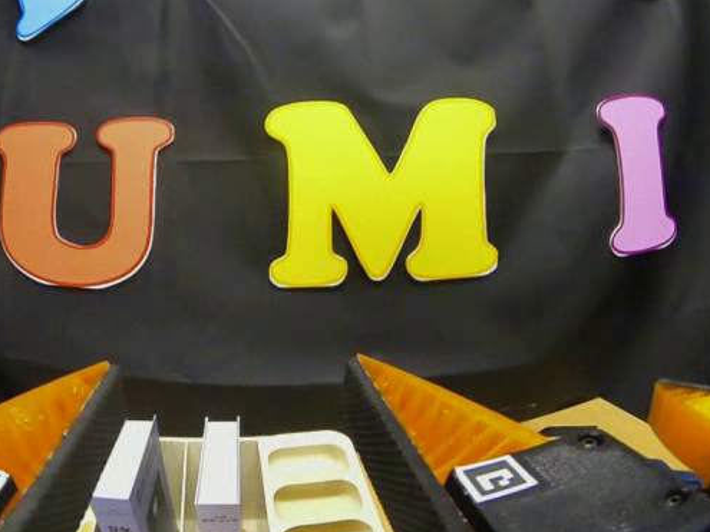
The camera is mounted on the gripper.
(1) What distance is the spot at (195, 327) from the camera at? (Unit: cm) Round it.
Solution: approximately 60 cm
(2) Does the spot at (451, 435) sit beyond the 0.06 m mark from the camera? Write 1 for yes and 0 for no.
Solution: 1
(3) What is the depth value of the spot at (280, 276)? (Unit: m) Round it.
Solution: approximately 0.60 m
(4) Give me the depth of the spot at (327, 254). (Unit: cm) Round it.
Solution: approximately 61 cm
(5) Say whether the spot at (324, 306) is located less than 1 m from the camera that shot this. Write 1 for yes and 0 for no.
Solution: 1
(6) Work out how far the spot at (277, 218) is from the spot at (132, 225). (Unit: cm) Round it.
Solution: approximately 20 cm
